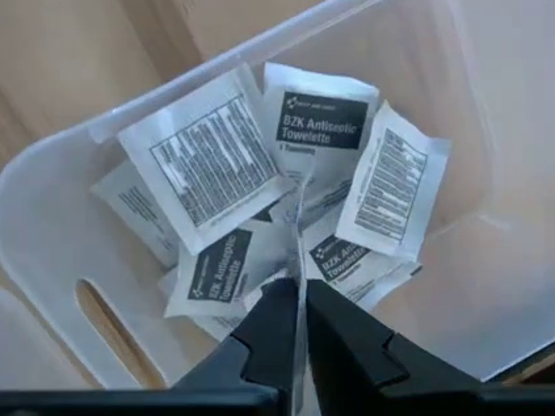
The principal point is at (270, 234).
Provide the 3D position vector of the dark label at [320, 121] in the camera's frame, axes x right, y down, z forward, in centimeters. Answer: (2.1, -4.5, 17.6)
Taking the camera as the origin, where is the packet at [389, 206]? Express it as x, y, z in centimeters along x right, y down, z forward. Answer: (5.1, -1.0, 18.2)
